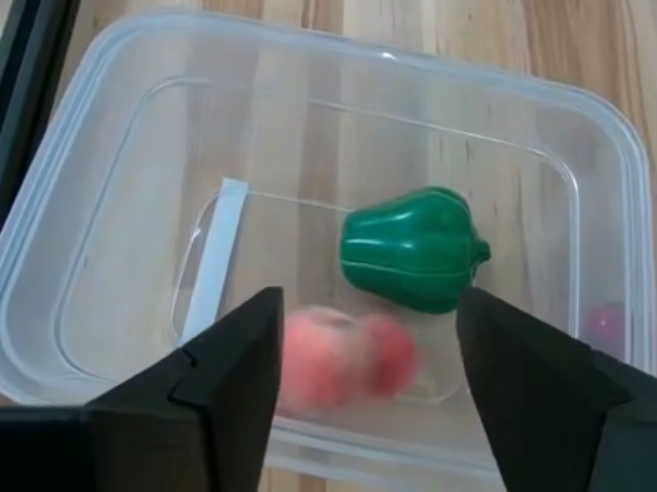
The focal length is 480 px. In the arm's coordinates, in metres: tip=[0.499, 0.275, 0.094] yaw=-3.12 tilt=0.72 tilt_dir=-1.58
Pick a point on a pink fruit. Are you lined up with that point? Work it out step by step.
Pink fruit: at (333, 363)
Spot straight below the gripper: (359, 354)
Offset right in the picture: about -0.010 m
Offset up in the picture: about -0.004 m
Picture right, in the arm's axes = (cos(yaw), sin(yaw)) = (cos(-3.12), sin(-3.12)) = (-1.000, -0.022)
Picture up, in the arm's axes = (-sin(yaw), cos(yaw)) = (0.022, -1.000)
Move = offset right * picture right + offset up * picture up = -0.010 * (-1.000, -0.022) + (-0.004) * (0.022, -1.000) = (0.010, 0.004) m
New position = tip + move = (0.499, 0.275) + (0.010, 0.004) = (0.509, 0.279) m
Length of the move = sqrt(0.010^2 + 0.004^2) = 0.011 m
Lined up (within 0.02 m)? 0.011 < 0.02, so yes
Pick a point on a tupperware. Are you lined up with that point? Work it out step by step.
Tupperware: at (66, 208)
Spot straight below the gripper: (359, 354)
Offset right in the picture: about -0.088 m
Offset up in the picture: about 0.034 m
Picture right, in the arm's axes = (cos(yaw), sin(yaw)) = (cos(-3.12), sin(-3.12)) = (-1.000, -0.022)
Picture up, in the arm's axes = (-sin(yaw), cos(yaw)) = (0.022, -1.000)
Move = offset right * picture right + offset up * picture up = -0.088 * (-1.000, -0.022) + 0.034 * (0.022, -1.000) = (0.089, -0.032) m
New position = tip + move = (0.499, 0.275) + (0.089, -0.032) = (0.588, 0.243) m
Length of the move = sqrt(0.089^2 + (-0.032)^2) = 0.095 m
Lined up (within 0.02 m)? 0.095 >= 0.02, so no
